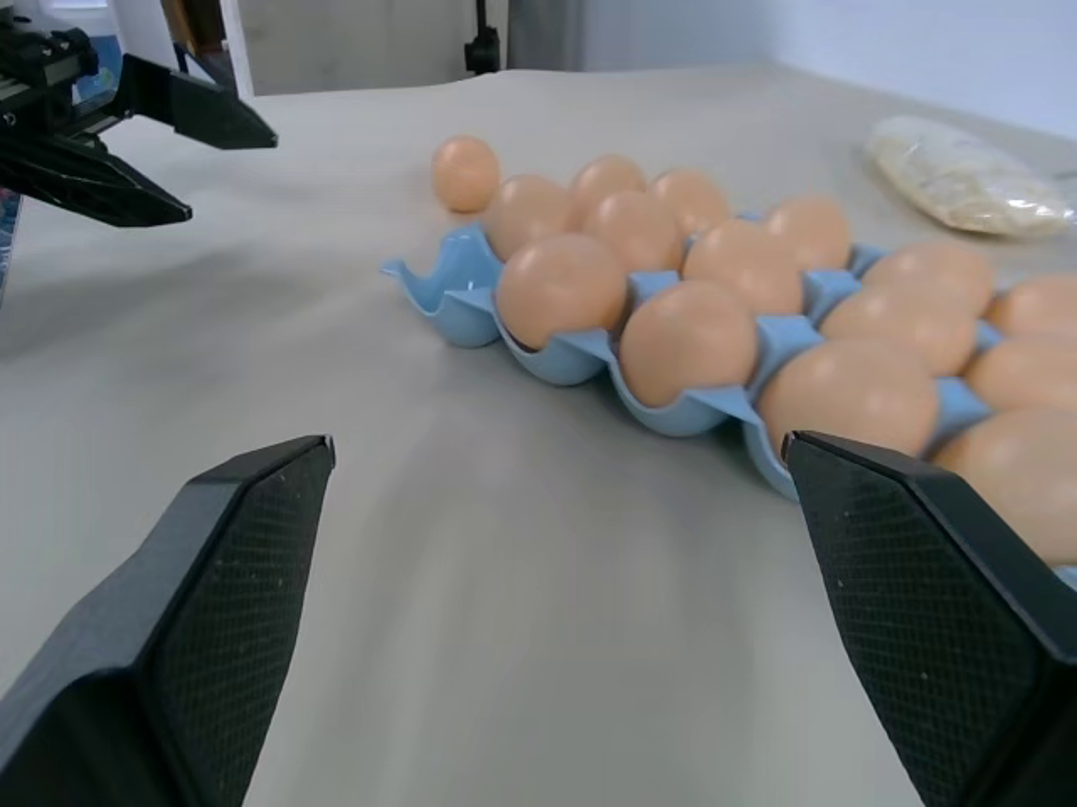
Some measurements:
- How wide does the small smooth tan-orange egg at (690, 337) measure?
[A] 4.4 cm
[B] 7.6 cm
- A
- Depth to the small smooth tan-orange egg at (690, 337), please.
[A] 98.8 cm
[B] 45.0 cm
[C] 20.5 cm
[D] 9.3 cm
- C
